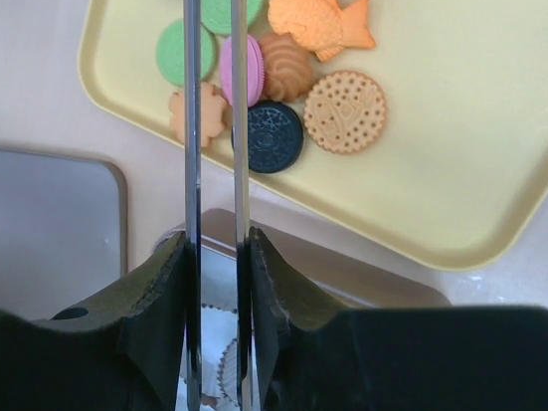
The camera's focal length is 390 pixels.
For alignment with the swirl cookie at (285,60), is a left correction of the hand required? Nope.
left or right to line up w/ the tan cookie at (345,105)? The answer is right.
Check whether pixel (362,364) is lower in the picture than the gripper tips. Yep.
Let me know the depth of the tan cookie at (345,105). That's 9.1in.
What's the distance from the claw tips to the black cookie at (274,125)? Something like 4.6in.
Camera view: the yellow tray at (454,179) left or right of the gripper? Pretty sure it's right.
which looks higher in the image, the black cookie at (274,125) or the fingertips The black cookie at (274,125) is higher in the image.
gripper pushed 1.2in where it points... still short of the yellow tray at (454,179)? Yep.
